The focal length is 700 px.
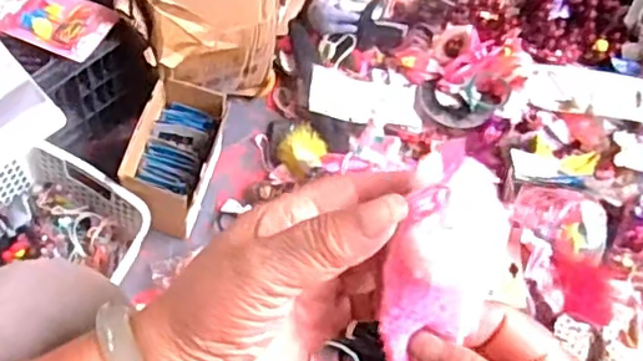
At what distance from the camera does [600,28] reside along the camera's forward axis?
100.1 centimetres

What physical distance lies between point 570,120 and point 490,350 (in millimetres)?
689

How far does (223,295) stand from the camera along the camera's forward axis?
0.876 feet

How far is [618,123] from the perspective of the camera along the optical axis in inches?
37.77

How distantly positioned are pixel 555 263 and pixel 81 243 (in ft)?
1.709

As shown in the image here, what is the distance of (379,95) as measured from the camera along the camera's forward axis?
0.956 m

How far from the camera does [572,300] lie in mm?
807

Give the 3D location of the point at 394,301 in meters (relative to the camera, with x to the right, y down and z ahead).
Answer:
(0.027, 0.048, 0.300)

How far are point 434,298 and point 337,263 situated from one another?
0.167ft

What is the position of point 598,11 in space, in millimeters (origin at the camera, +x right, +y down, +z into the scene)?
(358, -228, 991)

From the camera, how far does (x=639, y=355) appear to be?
84.4cm

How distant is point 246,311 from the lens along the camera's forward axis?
0.267 meters

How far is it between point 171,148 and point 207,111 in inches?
2.51

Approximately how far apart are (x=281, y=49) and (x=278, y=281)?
0.750m

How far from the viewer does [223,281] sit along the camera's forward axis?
26.7 cm

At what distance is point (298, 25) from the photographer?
3.211ft

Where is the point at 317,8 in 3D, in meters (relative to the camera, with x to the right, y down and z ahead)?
(-0.008, -0.236, 0.950)
